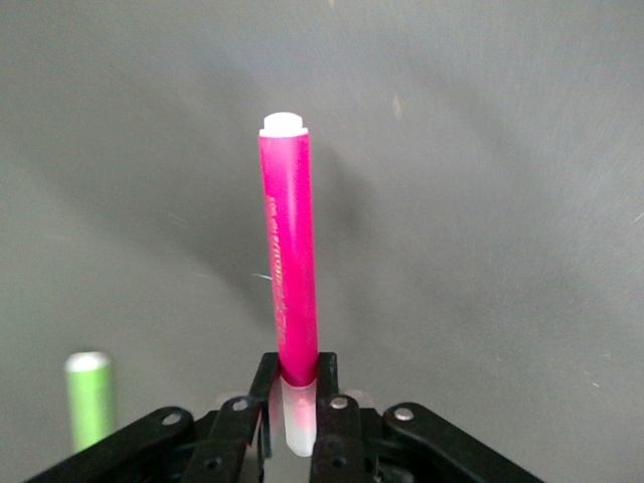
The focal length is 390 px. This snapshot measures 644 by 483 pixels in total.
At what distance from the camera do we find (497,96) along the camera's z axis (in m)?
0.160

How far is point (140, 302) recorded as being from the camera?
0.784 ft

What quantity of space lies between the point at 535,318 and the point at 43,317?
0.303m

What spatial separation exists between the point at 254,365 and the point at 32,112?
0.609ft

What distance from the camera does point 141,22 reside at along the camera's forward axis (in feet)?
0.577

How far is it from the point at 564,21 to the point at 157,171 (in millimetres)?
192

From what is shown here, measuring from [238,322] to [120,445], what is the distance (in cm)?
13.1

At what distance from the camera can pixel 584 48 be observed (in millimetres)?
148

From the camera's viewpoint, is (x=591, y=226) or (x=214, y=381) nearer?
(x=591, y=226)

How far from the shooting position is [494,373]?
21.0 cm

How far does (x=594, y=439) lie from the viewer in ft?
0.698

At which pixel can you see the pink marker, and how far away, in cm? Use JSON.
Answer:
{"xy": [290, 292], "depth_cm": 12.6}

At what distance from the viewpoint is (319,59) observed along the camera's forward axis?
167mm

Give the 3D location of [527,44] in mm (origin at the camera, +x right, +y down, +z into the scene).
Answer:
(79, -78, 151)

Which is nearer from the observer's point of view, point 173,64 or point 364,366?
point 173,64

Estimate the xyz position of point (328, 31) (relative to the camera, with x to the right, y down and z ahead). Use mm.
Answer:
(1, -90, 163)

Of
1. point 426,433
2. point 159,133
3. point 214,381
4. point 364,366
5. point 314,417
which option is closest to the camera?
point 426,433

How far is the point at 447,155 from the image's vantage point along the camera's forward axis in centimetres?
17.2
